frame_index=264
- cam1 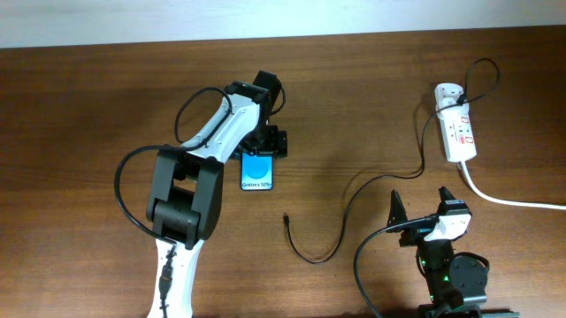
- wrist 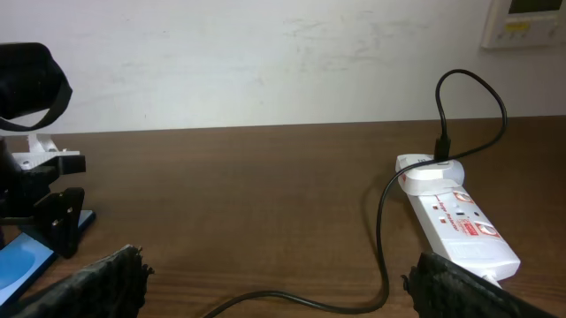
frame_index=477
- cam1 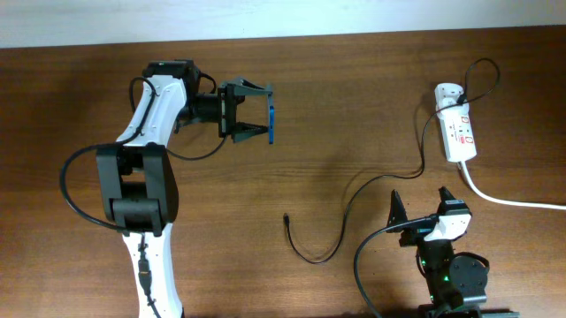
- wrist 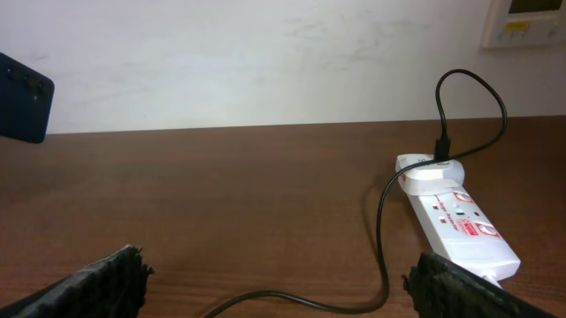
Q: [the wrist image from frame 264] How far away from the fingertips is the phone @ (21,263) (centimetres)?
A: 37.1 cm.
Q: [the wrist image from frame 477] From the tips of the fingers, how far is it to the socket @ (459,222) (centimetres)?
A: 28.1 cm.
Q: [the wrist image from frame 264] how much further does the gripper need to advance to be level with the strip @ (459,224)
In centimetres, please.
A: 17.3 cm.
